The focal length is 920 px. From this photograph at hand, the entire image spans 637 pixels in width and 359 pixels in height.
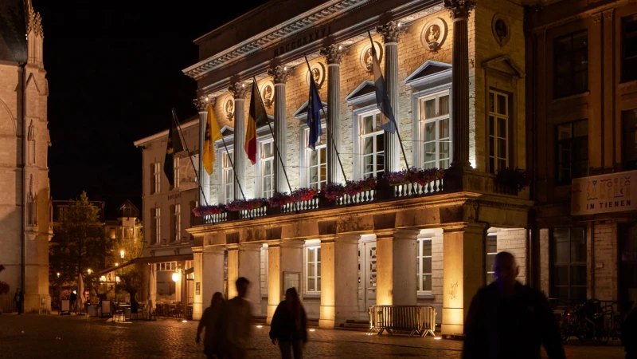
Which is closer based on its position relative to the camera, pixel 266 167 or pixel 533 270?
pixel 533 270

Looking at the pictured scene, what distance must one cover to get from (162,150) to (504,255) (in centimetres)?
4419

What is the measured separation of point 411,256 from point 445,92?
203 inches

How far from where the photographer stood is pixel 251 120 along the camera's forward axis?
3375cm

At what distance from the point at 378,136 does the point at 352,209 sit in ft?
9.10

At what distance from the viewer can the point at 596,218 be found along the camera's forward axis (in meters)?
25.2

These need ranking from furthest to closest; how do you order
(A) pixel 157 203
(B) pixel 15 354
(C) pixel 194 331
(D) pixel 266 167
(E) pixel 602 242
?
(A) pixel 157 203, (D) pixel 266 167, (C) pixel 194 331, (E) pixel 602 242, (B) pixel 15 354

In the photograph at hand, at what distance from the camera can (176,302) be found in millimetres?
45625

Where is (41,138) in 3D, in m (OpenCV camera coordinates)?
(-17.12, -2.53, 56.75)

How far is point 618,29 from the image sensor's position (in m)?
25.0

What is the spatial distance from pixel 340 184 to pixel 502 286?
23899 mm

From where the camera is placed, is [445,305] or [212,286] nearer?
[445,305]

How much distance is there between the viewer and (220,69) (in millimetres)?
39438

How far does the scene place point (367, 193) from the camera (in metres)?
29.4

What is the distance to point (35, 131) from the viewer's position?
56.2 metres

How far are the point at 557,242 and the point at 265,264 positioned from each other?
1550cm

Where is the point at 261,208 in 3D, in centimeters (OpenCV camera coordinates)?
(-220, 112, 3553)

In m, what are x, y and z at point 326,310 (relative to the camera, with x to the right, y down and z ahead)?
(0.26, 4.44, 31.16)

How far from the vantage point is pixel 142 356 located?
20531mm

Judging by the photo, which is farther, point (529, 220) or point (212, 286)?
point (212, 286)

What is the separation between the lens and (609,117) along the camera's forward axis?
25.1 metres

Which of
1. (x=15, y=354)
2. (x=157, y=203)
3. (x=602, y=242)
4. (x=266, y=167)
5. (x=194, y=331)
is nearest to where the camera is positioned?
(x=15, y=354)

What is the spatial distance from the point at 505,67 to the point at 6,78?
37.9 metres
